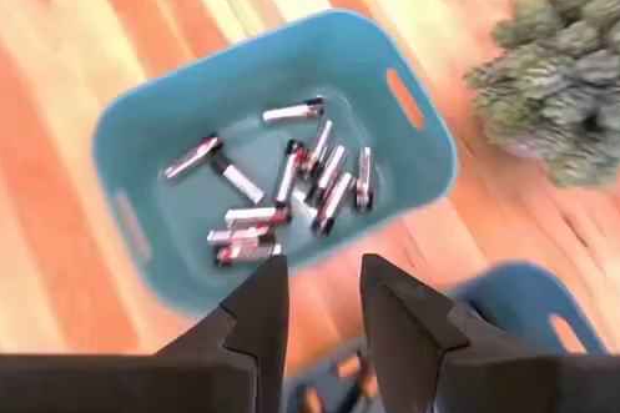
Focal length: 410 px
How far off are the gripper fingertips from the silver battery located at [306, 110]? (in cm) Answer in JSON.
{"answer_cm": 23.5}
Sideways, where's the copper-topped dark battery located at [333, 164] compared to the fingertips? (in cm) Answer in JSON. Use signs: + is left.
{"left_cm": -3.0}
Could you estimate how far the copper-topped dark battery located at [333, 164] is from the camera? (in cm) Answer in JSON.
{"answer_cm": 32.1}
